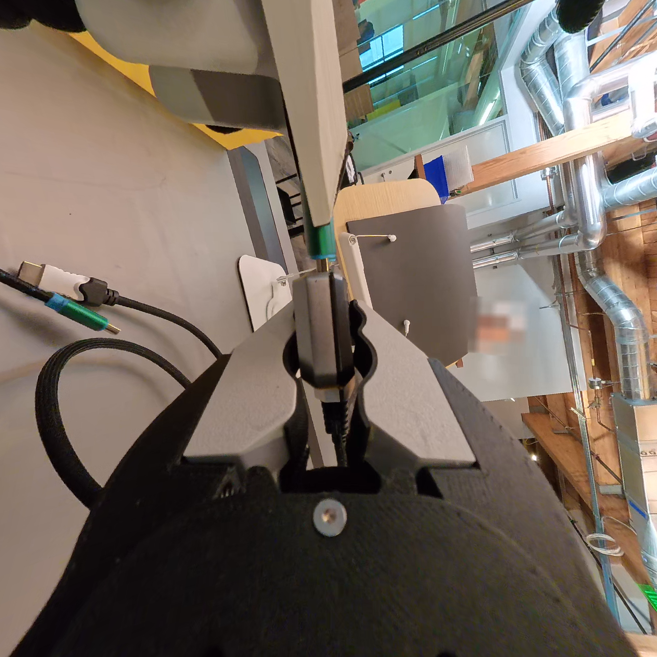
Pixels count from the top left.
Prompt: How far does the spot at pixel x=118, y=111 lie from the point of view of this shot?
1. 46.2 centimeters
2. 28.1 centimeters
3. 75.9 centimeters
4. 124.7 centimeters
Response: 2

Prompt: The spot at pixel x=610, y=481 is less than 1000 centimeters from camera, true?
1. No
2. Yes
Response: 2

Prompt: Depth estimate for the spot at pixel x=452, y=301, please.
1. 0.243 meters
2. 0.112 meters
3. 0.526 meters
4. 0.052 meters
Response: 3

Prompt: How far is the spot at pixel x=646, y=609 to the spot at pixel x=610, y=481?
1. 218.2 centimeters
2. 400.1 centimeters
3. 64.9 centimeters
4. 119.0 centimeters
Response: 1

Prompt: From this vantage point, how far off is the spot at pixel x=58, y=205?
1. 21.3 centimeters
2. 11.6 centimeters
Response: 1

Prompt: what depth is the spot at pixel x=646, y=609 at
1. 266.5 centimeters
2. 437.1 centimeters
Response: 2

